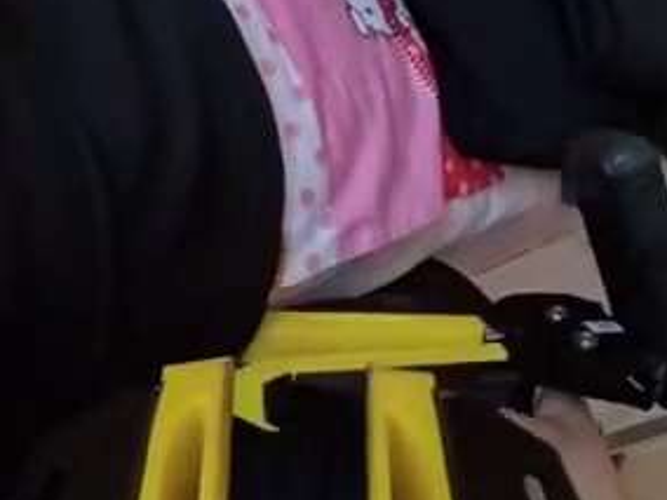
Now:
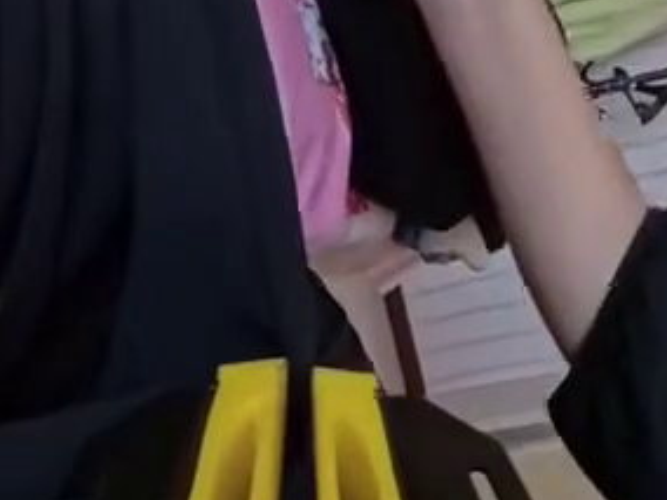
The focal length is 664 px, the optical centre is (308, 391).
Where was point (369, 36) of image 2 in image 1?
out of view
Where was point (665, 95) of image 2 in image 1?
out of view
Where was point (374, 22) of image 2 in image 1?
out of view
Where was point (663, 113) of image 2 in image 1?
out of view
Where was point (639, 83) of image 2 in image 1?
out of view
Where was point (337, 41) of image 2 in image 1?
out of view
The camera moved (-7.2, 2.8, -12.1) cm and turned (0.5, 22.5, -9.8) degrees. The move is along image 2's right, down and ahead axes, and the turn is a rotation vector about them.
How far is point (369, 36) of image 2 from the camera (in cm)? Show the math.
Match in image 1: out of view, so can't triangulate
Estimated depth ≈ 50.4 cm
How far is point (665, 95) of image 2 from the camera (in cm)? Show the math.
Match in image 1: out of view, so can't triangulate
Estimated depth ≈ 197.8 cm
